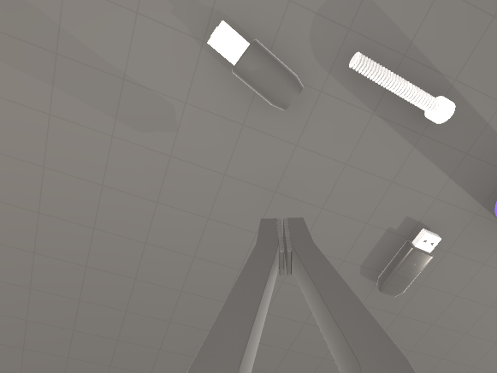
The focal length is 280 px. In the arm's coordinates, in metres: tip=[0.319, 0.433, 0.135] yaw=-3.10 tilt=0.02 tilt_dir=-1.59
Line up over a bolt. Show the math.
Bolt: at (405, 89)
Going straight down, the gripper lands at: (277, 192)
Gap right in the picture ≈ 0.061 m
Gap up in the picture ≈ 0.058 m
Picture right, in the arm's axes = (cos(yaw), sin(yaw)) = (cos(-3.10), sin(-3.10)) = (-0.999, -0.042)
Picture up, in the arm's axes = (-sin(yaw), cos(yaw)) = (0.042, -0.999)
Move = gap right × picture right + gap up × picture up = 0.061 × (-0.999, -0.042) + 0.058 × (0.042, -0.999) = (-0.059, -0.061) m
Goal = tip + move = (0.319, 0.433) + (-0.059, -0.061) = (0.260, 0.372) m
Length of the move = √((-0.059)² + (-0.061)²) = 0.085 m
Lined up already (within 0.02 m)? 0.085 ≥ 0.02, so no
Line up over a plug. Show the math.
Plug: at (257, 67)
Going straight down, the gripper lands at: (277, 192)
Gap right in the picture ≈ -0.009 m
Gap up in the picture ≈ 0.070 m
Picture right, in the arm's axes = (cos(yaw), sin(yaw)) = (cos(-3.10), sin(-3.10)) = (-0.999, -0.042)
Picture up, in the arm's axes = (-sin(yaw), cos(yaw)) = (0.042, -0.999)
Move = gap right × picture right + gap up × picture up = -0.009 × (-0.999, -0.042) + 0.070 × (0.042, -0.999) = (0.012, -0.070) m
Goal = tip + move = (0.319, 0.433) + (0.012, -0.070) = (0.331, 0.363) m
Length of the move = √(0.012² + (-0.070)²) = 0.071 m
Lined up already (within 0.02 m)? 0.071 ≥ 0.02, so no
